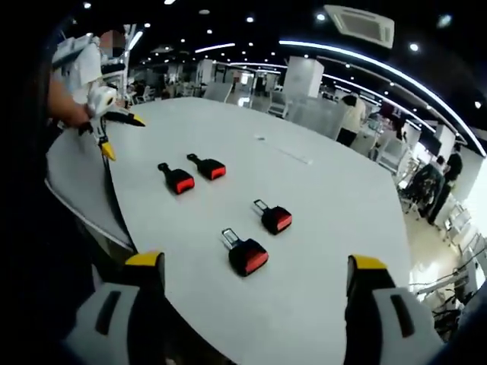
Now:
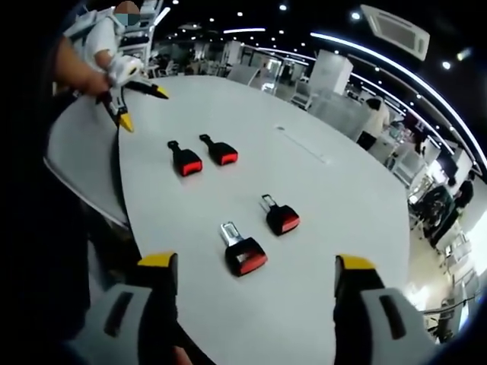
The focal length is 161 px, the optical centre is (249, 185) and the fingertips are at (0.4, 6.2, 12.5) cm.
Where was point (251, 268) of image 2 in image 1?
[255, 267]
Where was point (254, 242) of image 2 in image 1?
[254, 243]
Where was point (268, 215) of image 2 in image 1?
[262, 218]
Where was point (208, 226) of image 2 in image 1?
[208, 235]
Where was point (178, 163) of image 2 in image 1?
[171, 182]
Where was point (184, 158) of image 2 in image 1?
[176, 177]
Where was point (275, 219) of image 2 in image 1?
[270, 220]
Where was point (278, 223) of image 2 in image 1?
[273, 223]
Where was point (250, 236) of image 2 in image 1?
[249, 238]
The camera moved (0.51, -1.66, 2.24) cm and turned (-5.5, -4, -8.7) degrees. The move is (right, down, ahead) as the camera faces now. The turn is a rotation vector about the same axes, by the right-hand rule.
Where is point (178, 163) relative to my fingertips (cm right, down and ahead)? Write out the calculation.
Match in image 1: (171, 182)
Lens distortion: small
With the camera's turn undone = (171, 182) rotated by (5.5, 4, 8.7) degrees = (186, 156)
Parallax in x = 186 - 178 = 8 px, too small to triangulate
Estimated depth ≈ 31.2 cm
Right of the camera ≈ -14.8 cm
Down from the camera ≈ -4.7 cm
From the fingertips = (right, down, depth) - fingertips = (-14.8, -4.7, 31.2) - (0.4, 6.2, 12.5) = (-15.2, -10.9, 18.7) cm
Between the fingers? no
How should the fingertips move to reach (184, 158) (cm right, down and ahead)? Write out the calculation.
Match in image 1: (176, 177)
Lens distortion: small
With the camera's turn undone = (176, 177) rotated by (5.5, 4, 8.7) degrees = (191, 152)
Parallax in x = 191 - 184 = 7 px, too small to triangulate
Estimated depth ≈ 31.6 cm
Right of the camera ≈ -13.6 cm
Down from the camera ≈ -5.6 cm
From the fingertips = (right, down, depth) - fingertips = (-13.6, -5.6, 31.6) - (0.4, 6.2, 12.5) = (-14.0, -11.8, 19.1) cm
Between the fingers? no
